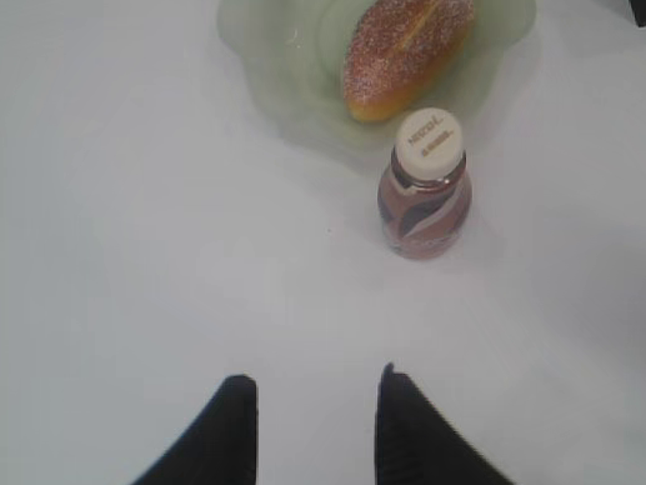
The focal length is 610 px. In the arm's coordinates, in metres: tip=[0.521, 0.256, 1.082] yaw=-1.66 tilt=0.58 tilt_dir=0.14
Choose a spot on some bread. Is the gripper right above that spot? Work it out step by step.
Bread: at (416, 28)
Going straight down, the gripper lands at: (376, 391)
Error right in the image ≈ 0.031 m
Error up in the image ≈ 0.237 m
Image right, in the arm's axes = (cos(yaw), sin(yaw)) = (cos(-1.66), sin(-1.66)) = (-0.089, -0.996)
Image up, in the arm's axes = (-sin(yaw), cos(yaw)) = (0.996, -0.089)
Move = error right * image right + error up * image up = 0.031 * (-0.089, -0.996) + 0.237 * (0.996, -0.089) = (0.233, -0.052) m
Target = tip + move = (0.521, 0.256) + (0.233, -0.052) = (0.754, 0.204) m
Length of the move = sqrt(0.233^2 + (-0.052)^2) = 0.239 m
Lined up (within 0.02 m)? 0.239 >= 0.02, so no
